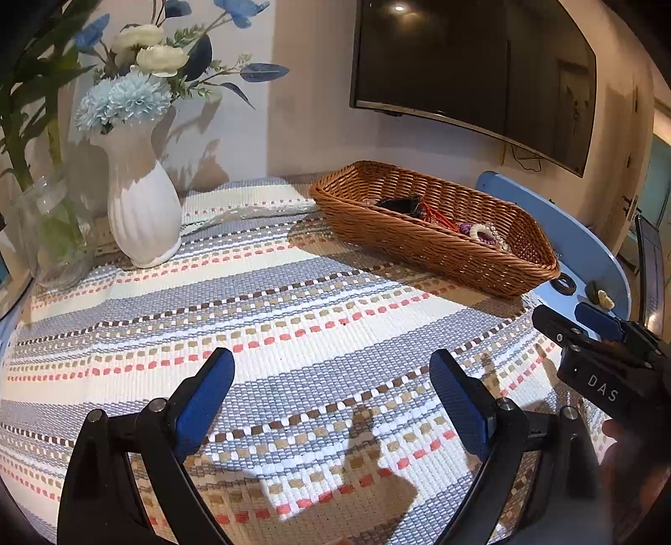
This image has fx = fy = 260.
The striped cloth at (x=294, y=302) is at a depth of 231 mm.
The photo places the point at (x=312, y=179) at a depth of 394 mm.
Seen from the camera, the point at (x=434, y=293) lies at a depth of 252 mm.
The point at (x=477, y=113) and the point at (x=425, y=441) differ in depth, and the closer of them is the point at (x=425, y=441).
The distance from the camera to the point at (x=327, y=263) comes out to 278 mm.
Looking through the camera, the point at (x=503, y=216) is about 324 mm away.
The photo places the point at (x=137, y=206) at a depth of 201 mm.
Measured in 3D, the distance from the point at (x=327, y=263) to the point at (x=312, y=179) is 186 mm.
